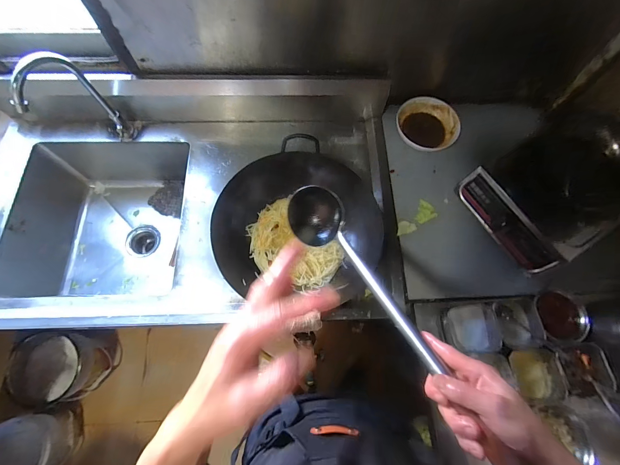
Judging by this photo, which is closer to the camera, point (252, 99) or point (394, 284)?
point (394, 284)

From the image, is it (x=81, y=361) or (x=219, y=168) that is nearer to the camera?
(x=219, y=168)

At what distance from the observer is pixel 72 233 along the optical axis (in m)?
1.037

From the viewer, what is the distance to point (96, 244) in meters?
1.080

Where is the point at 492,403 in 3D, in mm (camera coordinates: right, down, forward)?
(190, 178, 310)

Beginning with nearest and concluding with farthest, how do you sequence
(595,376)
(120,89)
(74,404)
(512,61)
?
(595,376) → (120,89) → (512,61) → (74,404)

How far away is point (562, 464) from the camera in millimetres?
292

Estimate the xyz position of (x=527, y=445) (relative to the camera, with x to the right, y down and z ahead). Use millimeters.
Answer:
(219, 215, 301)

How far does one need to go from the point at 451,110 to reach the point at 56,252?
1.344 metres

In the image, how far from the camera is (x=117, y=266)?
113.1 centimetres

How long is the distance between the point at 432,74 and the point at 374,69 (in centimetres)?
32.5

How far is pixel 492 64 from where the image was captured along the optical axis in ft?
3.135

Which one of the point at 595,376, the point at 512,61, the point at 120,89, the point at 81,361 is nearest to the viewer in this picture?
the point at 595,376

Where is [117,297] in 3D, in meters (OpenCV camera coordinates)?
(-0.721, 0.242, 1.117)

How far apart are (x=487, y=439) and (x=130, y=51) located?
1011mm

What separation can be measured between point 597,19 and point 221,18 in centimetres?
98.2

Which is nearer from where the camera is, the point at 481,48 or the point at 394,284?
the point at 394,284

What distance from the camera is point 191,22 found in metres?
0.687

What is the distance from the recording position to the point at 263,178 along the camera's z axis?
2.352 ft

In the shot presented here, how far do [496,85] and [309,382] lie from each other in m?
1.093

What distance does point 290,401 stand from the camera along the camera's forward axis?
57.1 cm

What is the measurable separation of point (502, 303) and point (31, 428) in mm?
1877

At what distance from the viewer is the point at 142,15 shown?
26.02 inches
